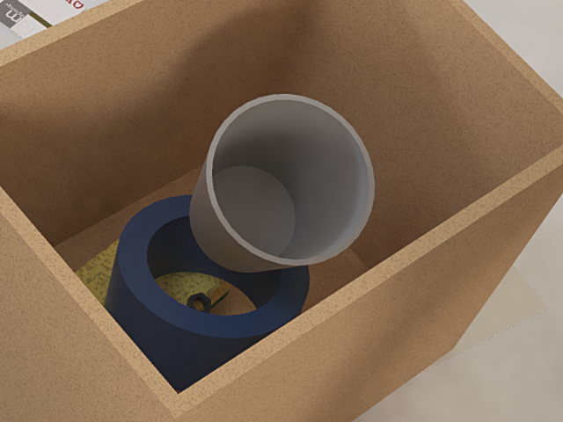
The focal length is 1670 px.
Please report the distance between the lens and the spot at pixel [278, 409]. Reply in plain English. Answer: 83.0 cm from the camera.
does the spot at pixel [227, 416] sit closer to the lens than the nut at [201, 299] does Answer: yes
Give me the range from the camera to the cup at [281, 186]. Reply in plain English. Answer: The depth is 93.8 cm.
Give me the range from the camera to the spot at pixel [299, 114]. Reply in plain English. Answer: About 87.6 cm.
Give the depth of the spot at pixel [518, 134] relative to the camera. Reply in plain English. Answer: Somewhere near 90.8 cm.
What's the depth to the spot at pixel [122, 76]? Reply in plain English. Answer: Depth: 89.0 cm.
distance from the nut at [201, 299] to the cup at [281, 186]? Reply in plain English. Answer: Just about 8.5 cm.
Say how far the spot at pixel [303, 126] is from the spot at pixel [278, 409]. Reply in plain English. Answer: Roughly 15.5 cm in a straight line.
